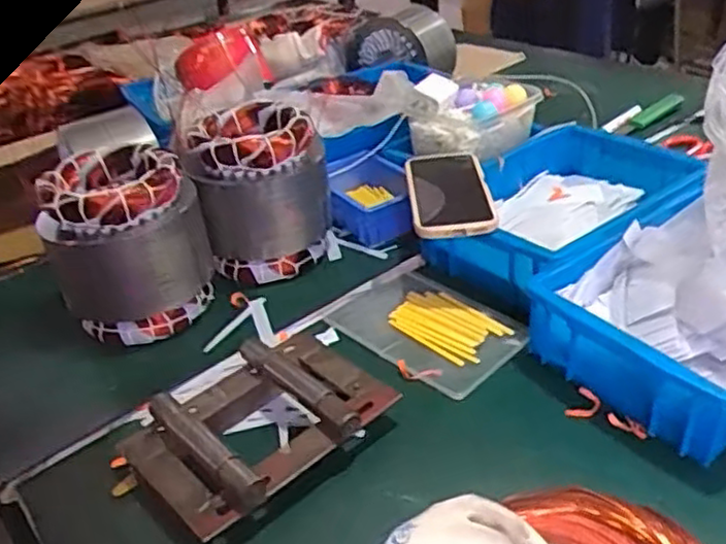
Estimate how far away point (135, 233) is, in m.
0.69
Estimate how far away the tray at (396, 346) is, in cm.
74.0
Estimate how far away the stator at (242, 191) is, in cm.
82.1
